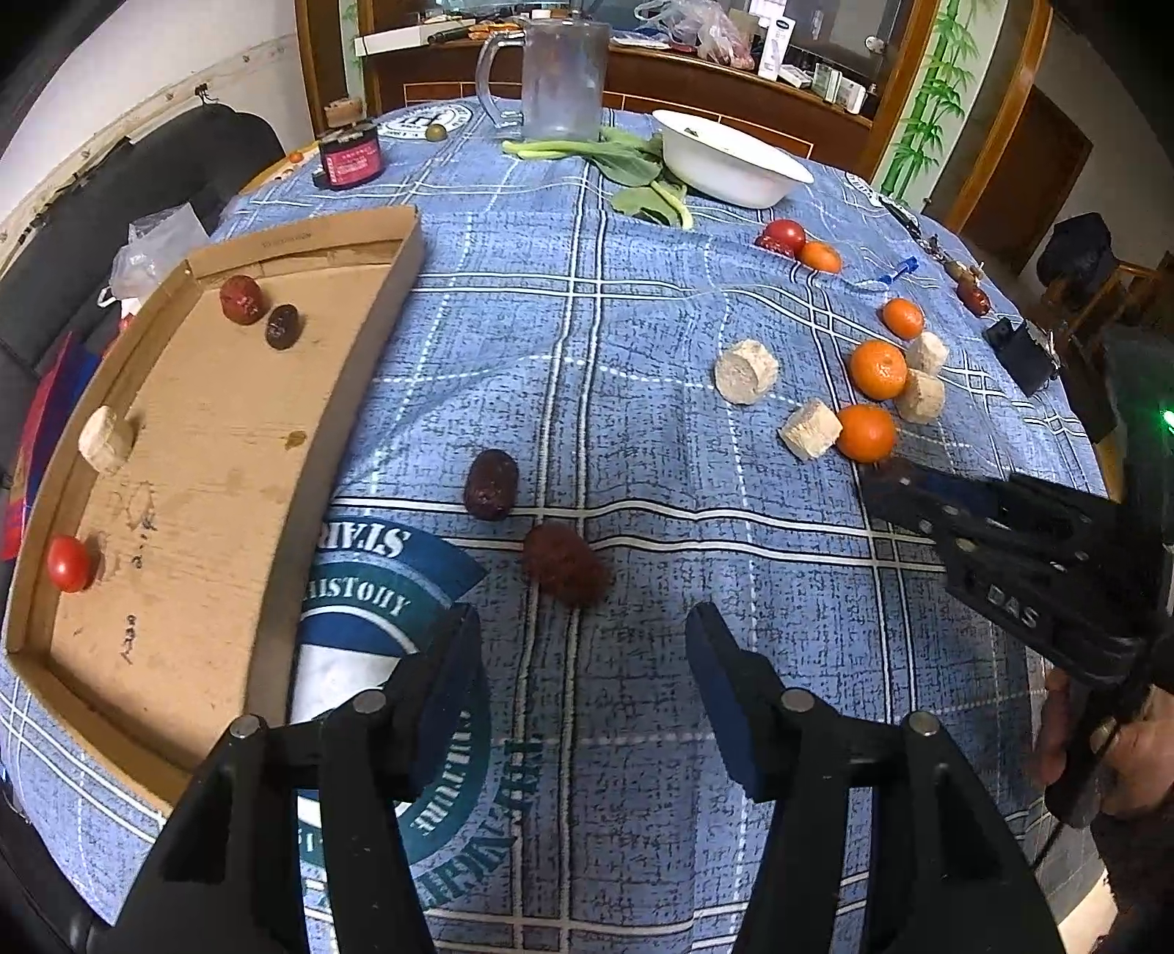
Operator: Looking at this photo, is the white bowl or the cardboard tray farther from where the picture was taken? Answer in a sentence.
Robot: The white bowl is further away.
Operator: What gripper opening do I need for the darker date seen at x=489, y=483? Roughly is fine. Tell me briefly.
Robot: 2 centimetres or so.
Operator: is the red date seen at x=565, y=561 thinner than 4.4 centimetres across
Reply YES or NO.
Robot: YES
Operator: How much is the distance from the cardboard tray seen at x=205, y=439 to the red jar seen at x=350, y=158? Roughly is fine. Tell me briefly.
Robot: ~29 centimetres
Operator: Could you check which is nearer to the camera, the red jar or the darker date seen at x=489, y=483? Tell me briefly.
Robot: Going with the darker date.
